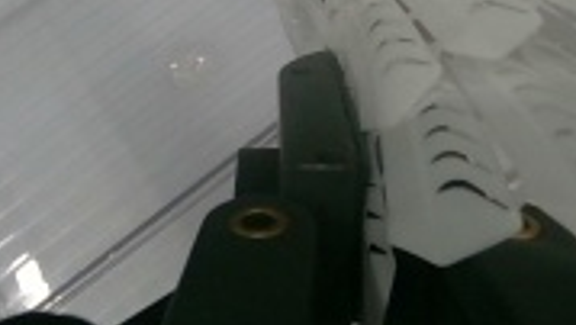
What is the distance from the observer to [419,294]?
3.11 inches

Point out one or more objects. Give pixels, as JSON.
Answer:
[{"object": "shuttlecock", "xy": [445, 1]}]

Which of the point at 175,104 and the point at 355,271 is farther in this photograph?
the point at 175,104

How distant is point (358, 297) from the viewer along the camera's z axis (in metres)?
0.08

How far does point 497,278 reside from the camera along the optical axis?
68 mm

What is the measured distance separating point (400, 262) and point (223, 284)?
0.02 m

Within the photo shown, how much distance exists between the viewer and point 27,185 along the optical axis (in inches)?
9.97

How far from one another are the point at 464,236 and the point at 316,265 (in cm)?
1.6

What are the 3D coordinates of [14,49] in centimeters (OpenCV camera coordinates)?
(-10.9, -4.5, 27.7)

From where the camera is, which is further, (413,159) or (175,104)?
(175,104)

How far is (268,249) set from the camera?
71 millimetres

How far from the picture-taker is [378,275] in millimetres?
81

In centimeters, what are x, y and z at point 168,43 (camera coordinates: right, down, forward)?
(-4.5, -4.5, 26.4)

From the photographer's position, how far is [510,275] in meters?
0.07

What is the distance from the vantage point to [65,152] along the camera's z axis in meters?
0.26

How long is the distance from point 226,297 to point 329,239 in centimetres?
2.1

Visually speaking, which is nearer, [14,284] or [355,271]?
[355,271]

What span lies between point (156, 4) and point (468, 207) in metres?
0.22
